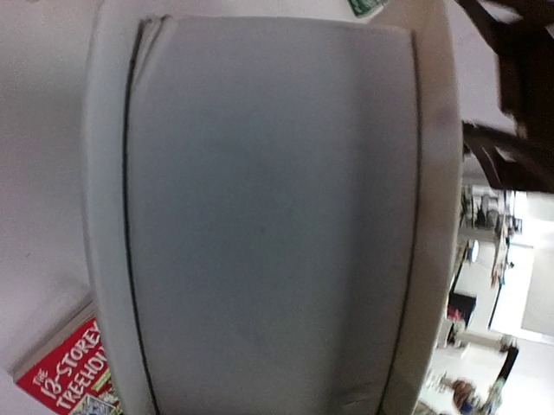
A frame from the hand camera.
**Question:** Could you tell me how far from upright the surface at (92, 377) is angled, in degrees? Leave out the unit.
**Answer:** 89

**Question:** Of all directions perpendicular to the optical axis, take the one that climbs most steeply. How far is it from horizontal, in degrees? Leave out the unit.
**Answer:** 41

